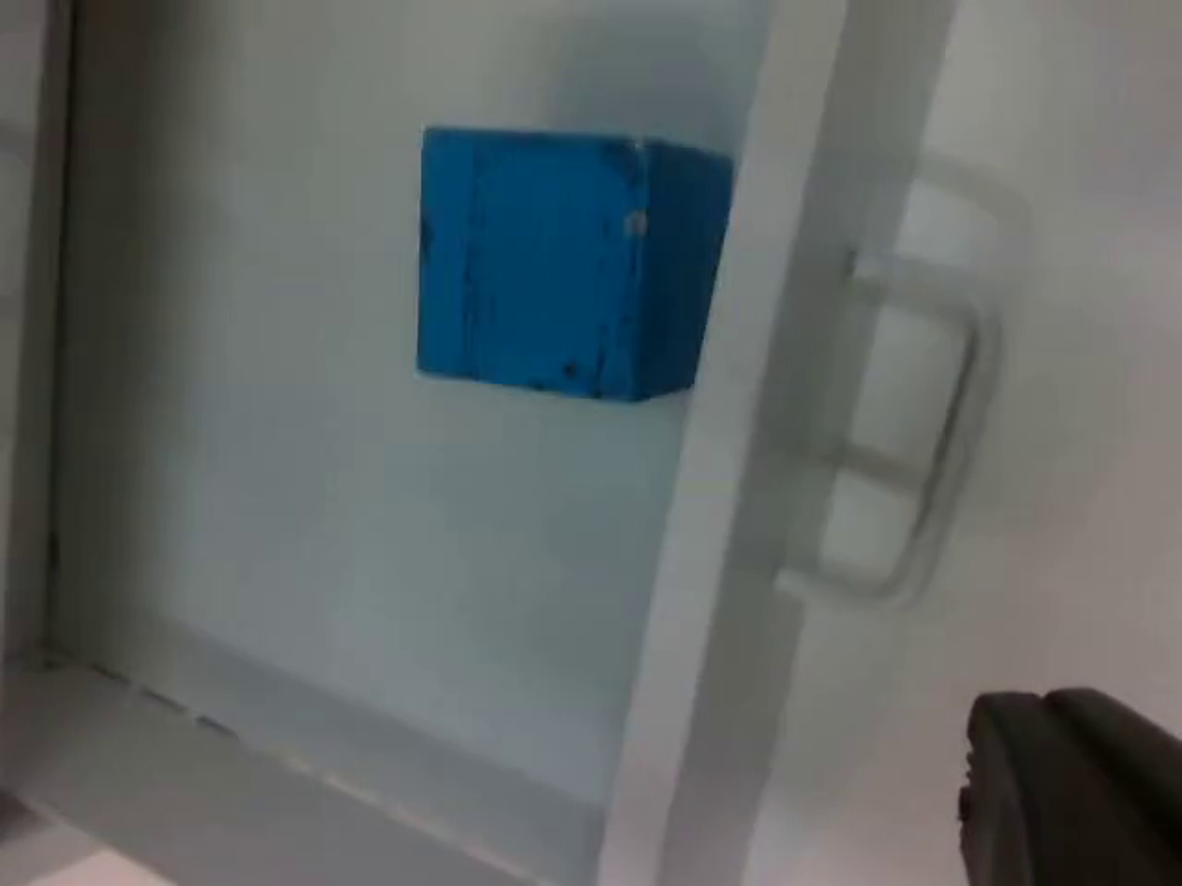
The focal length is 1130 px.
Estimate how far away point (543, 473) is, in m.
0.295
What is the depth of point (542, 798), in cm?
30.7
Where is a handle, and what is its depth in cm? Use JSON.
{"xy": [963, 429], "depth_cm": 23.1}
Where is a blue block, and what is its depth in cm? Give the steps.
Pixel: (564, 257)
Endpoints: (554, 392), (580, 133)
Apparent size = √((580 − 554)² + (392 − 133)²) = 260 px
Physical size ≈ 4.9 cm
Distance = focal length × physical size ÷ apparent size = 1130 × 4.9 ÷ 260 = 21.3 cm
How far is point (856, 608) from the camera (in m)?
0.249
